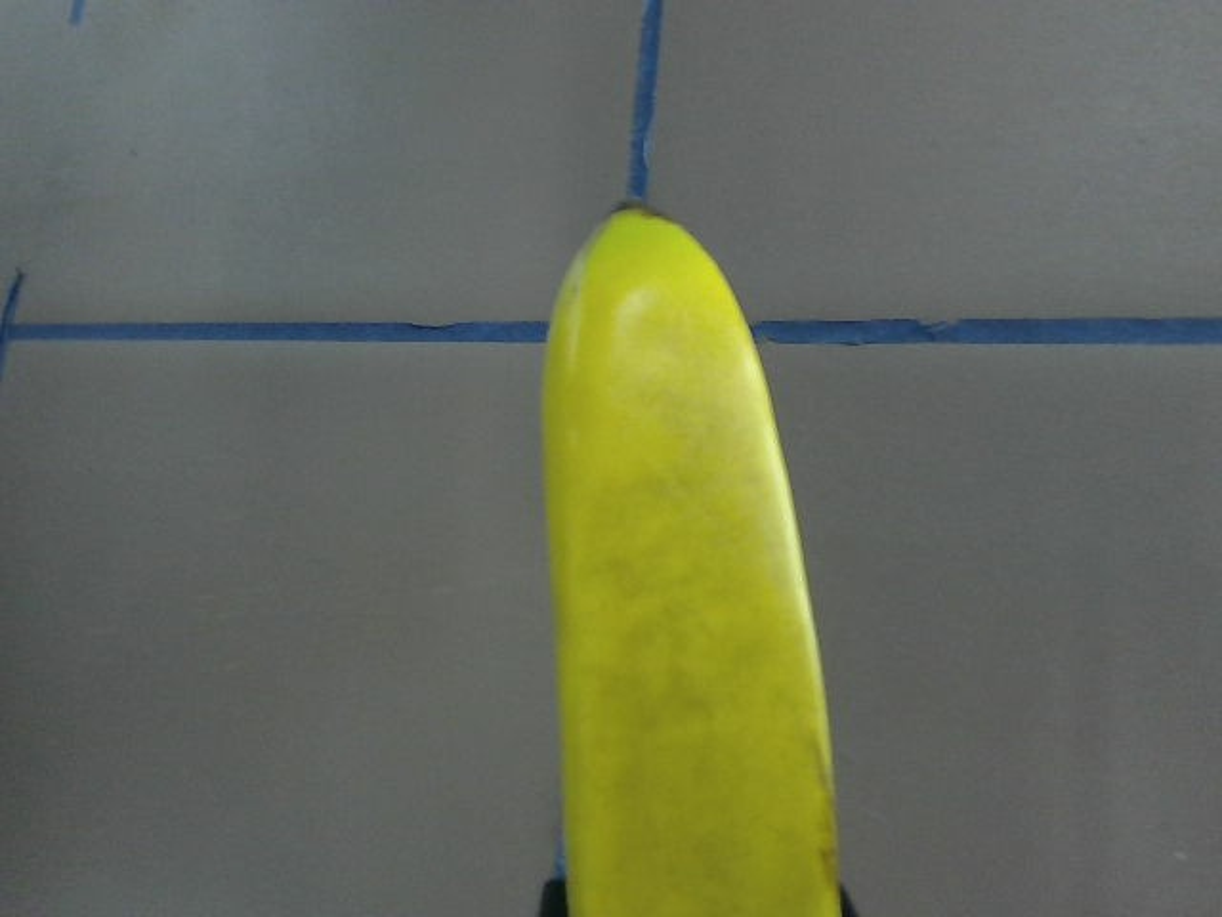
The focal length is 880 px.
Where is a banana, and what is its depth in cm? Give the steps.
Location: (694, 707)
Opposite edges: (552, 571), (800, 556)
Size in the image = sqrt((800 - 552)^2 + (571 - 556)^2) = 248 px
Physical size ≈ 3.4 cm
Distance = focal length * physical size / size in the image = 880 * 3.4 / 248 = 12.1 cm
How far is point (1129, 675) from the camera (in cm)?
30.5
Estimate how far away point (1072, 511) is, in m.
0.320
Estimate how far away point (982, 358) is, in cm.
34.0
